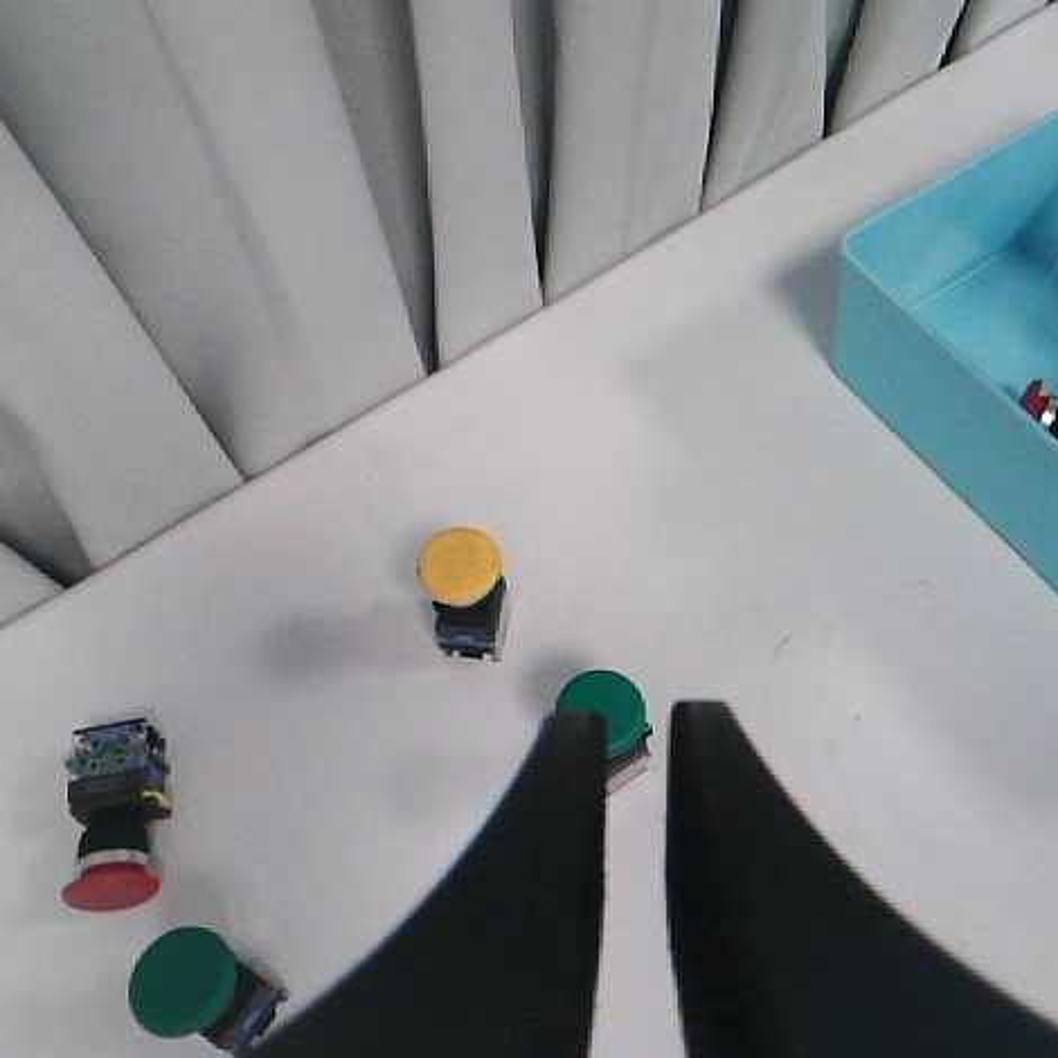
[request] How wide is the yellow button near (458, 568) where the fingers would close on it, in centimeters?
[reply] My estimate is 4 centimeters.
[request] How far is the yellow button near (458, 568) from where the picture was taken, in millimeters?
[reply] The camera is 494 millimeters from the yellow button near (458, 568).
